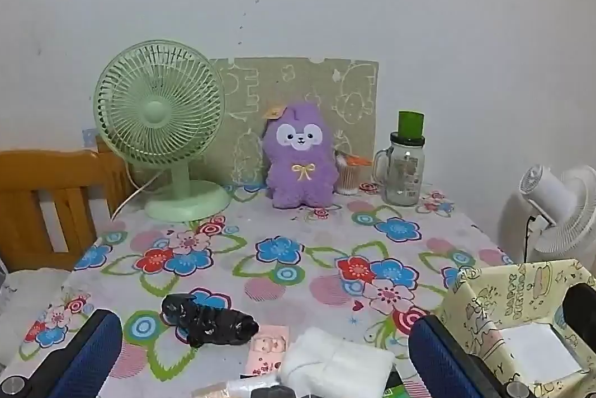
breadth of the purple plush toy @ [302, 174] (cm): 12.8
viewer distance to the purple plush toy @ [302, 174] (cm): 64.0
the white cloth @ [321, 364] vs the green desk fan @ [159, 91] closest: white cloth
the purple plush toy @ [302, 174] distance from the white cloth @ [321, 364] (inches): 16.9
